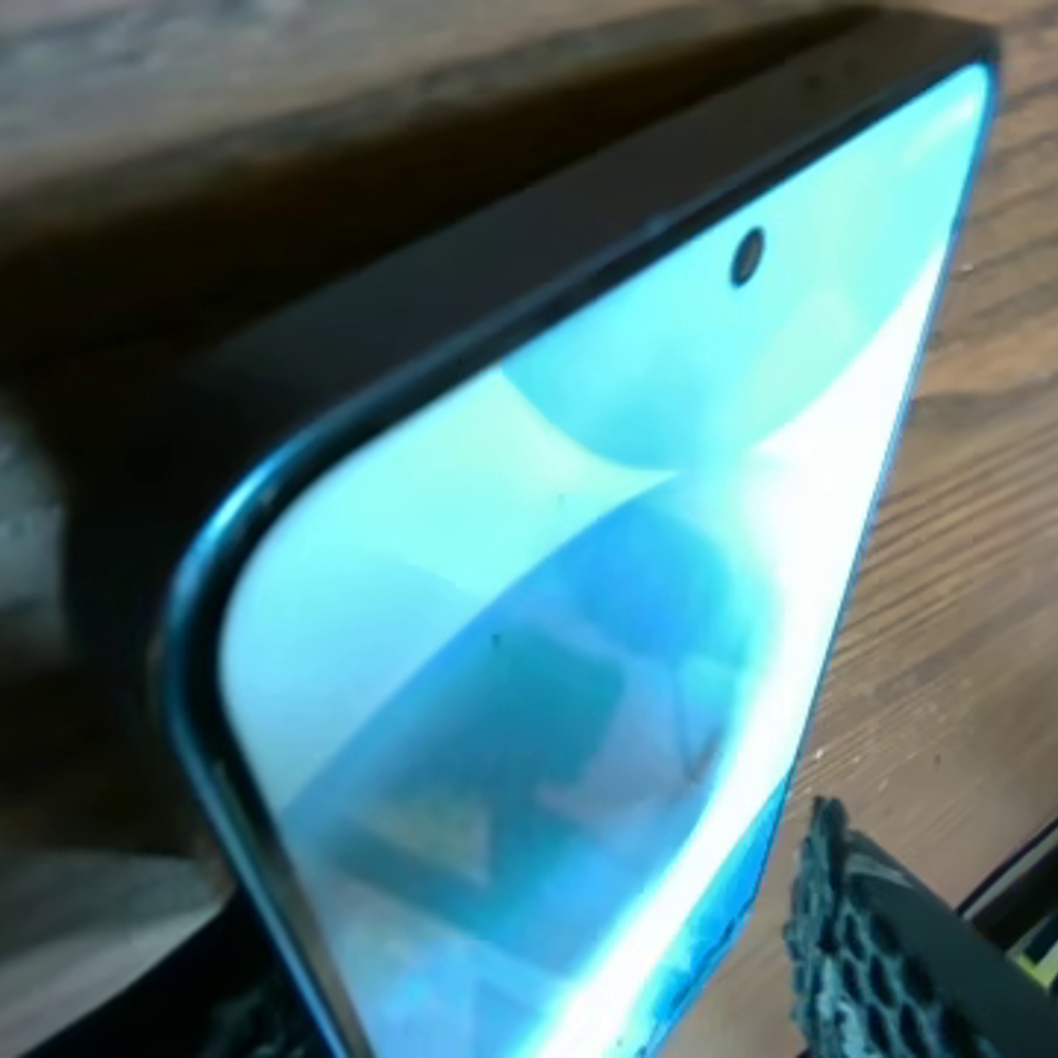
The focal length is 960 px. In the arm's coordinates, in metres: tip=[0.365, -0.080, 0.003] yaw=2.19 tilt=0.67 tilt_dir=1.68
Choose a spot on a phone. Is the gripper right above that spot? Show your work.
Phone: at (483, 530)
Going straight down, the gripper lands at: (589, 868)
Gap right in the image: about -0.008 m
Gap up in the image: about 0.051 m
Image right, in the arm's axes = (cos(yaw), sin(yaw)) = (cos(2.19), sin(2.19)) = (-0.580, 0.814)
Image up, in the arm's axes = (-sin(yaw), cos(yaw)) = (-0.814, -0.580)
Move = gap right * image right + gap up * image up = -0.008 * (-0.580, 0.814) + 0.051 * (-0.814, -0.580) = (-0.037, -0.036) m
Goal = tip + move = (0.365, -0.080) + (-0.037, -0.036) = (0.328, -0.116) m
Distance to move = sqrt((-0.037)^2 + (-0.036)^2) = 0.052 m
Lined up (within 0.02 m)? 0.052 >= 0.02, so no
